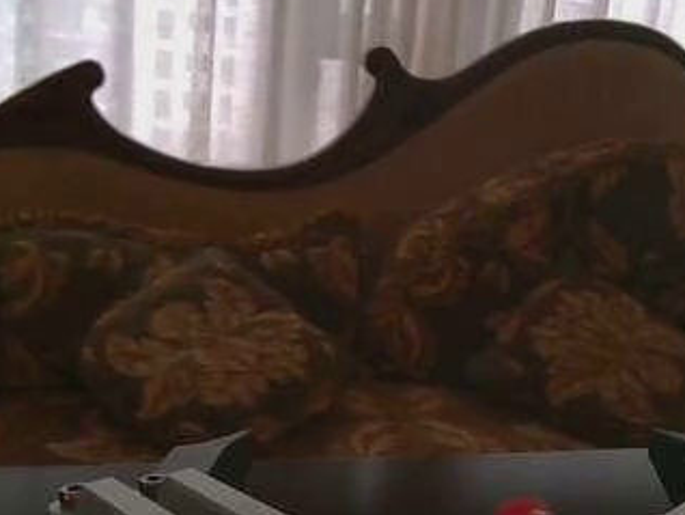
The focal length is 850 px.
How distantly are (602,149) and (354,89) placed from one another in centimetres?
87.0

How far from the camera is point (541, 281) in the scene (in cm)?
150.7

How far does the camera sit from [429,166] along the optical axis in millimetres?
1692

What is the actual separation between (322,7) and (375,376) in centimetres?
110.1

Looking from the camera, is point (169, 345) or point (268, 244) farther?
point (268, 244)

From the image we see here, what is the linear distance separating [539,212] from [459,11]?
3.049ft

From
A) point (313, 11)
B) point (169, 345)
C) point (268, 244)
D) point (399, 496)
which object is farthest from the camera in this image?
point (313, 11)

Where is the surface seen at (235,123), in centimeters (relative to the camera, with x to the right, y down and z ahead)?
(-27.2, -34.6, 221.7)

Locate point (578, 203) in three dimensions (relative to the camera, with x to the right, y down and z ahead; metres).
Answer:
(0.435, -0.100, 1.534)

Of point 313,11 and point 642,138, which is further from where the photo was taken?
point 313,11

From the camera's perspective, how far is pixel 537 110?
1687 mm

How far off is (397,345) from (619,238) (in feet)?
1.52

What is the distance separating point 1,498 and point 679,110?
1640 mm

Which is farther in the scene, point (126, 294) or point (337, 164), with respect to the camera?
point (337, 164)

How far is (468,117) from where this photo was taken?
1.70 m

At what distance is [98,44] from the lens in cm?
208.9

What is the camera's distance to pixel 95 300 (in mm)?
1376

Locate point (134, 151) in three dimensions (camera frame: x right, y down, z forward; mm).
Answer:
(-385, -198, 1618)

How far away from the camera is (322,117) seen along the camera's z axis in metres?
2.27

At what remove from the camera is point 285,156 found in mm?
2253

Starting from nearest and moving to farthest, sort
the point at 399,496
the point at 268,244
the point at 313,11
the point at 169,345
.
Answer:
the point at 399,496 → the point at 169,345 → the point at 268,244 → the point at 313,11

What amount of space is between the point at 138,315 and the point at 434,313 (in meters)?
0.49

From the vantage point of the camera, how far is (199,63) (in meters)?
2.15
